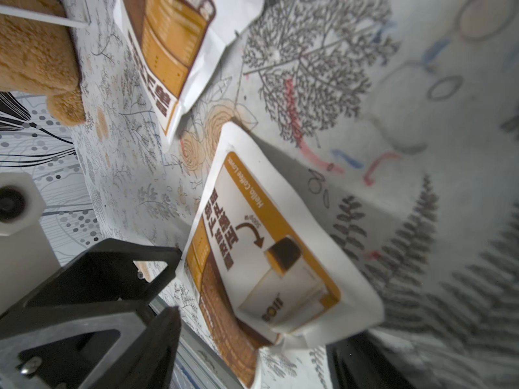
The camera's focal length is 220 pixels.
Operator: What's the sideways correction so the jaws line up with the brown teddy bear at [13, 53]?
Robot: Left 27.2 centimetres
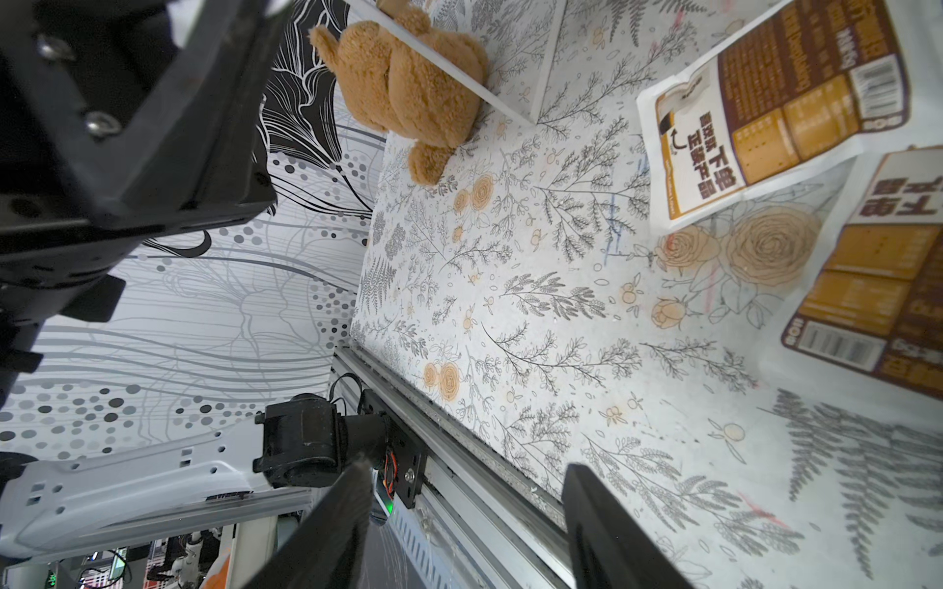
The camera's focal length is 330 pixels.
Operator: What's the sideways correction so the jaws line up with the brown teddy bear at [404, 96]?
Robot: Left 7.2 centimetres
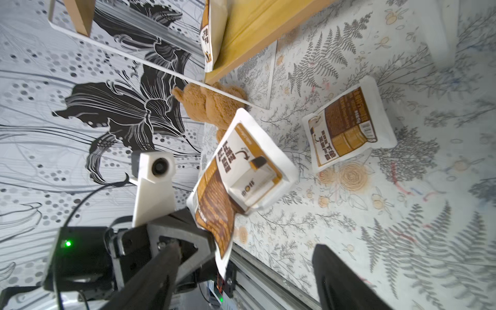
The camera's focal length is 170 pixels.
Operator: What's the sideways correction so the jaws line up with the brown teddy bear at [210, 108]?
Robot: Left 9.5 centimetres
